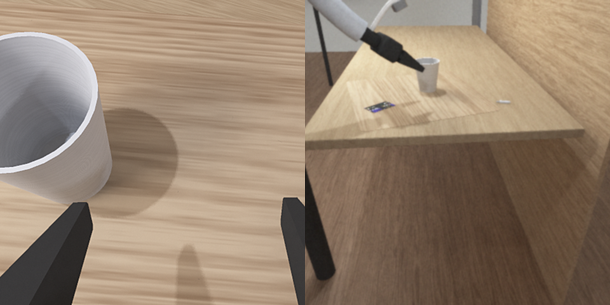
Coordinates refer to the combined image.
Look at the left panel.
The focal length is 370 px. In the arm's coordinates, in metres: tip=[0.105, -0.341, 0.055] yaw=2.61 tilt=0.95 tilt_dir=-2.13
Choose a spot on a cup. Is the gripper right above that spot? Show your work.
Cup: pixel (25, 116)
Spot straight below the gripper: (189, 250)
Gap right in the picture ≈ -0.118 m
Gap up in the picture ≈ 0.090 m
Picture right, in the arm's axes = (cos(yaw), sin(yaw)) = (cos(2.61), sin(2.61)) = (-0.862, 0.507)
Picture up, in the arm's axes = (-sin(yaw), cos(yaw)) = (-0.507, -0.862)
Move = gap right × picture right + gap up × picture up = -0.118 × (-0.862, 0.507) + 0.090 × (-0.507, -0.862) = (0.056, -0.137) m
Goal = tip + move = (0.105, -0.341) + (0.056, -0.137) = (0.161, -0.478) m
Length of the move = √(0.056² + (-0.137)²) = 0.148 m
Lined up (within 0.02 m)? 0.148 ≥ 0.02, so no
